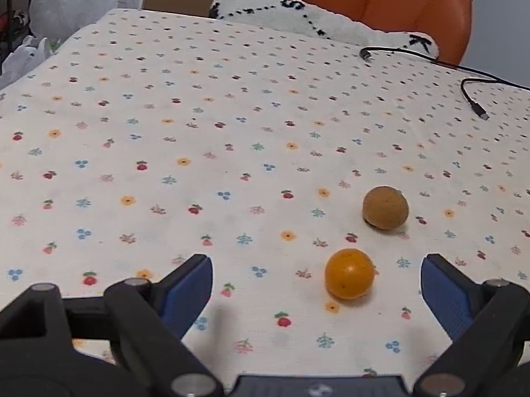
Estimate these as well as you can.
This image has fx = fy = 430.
<question>Turning the photo upside down by flipping it top to bottom, on which side would the small brown round fruit at [384, 211] appear, left or right?
A. left
B. right</question>
<answer>B</answer>
<question>Pulling the rack at [7, 38] to centre it in the picture: is the trailing edge its left or right side?
A. left
B. right</question>
<answer>A</answer>
<question>Does moving the small brown round fruit at [384, 211] to the image centre require increasing its x-coordinate?
A. yes
B. no</question>
<answer>B</answer>
